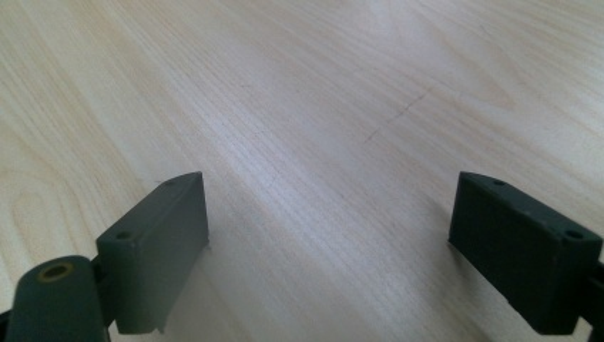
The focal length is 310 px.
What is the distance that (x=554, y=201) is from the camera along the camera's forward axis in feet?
0.35

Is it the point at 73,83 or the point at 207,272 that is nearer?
the point at 207,272

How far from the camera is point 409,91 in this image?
5.20 inches

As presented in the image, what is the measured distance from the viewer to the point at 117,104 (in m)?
0.13

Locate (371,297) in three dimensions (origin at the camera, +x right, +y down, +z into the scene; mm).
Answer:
(21, 38, 93)

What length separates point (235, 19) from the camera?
0.16 meters

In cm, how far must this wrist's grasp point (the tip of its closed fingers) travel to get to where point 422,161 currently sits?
3.8

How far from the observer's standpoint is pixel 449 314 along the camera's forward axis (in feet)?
0.30

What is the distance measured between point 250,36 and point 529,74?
0.423ft

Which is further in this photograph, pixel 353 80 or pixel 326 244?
pixel 353 80

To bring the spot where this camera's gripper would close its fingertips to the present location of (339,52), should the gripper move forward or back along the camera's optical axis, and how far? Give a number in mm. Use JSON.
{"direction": "forward", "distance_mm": 31}

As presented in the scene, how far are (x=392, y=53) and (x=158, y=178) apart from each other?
115 mm

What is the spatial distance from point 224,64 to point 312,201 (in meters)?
0.08

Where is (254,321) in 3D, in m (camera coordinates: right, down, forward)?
(-0.014, 0.044, 0.090)

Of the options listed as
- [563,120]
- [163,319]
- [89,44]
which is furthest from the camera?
[89,44]

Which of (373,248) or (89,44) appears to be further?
(89,44)

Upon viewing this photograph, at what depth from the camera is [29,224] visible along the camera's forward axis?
0.342 ft

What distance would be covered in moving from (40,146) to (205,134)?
0.06 meters

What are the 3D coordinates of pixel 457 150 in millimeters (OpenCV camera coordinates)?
(60, -8, 118)

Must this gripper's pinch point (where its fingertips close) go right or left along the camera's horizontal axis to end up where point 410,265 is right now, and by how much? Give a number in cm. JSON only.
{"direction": "right", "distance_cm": 2.6}

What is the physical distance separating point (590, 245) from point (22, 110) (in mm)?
188

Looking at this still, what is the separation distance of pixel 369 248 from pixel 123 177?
0.299 feet

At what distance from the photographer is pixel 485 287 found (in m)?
0.09

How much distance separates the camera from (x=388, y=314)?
0.09 meters

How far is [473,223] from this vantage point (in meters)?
0.08

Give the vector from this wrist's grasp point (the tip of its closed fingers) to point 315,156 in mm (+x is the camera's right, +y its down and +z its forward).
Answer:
(-4, -12, 5)

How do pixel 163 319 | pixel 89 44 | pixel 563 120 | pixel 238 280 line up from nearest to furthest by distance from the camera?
pixel 163 319
pixel 238 280
pixel 563 120
pixel 89 44
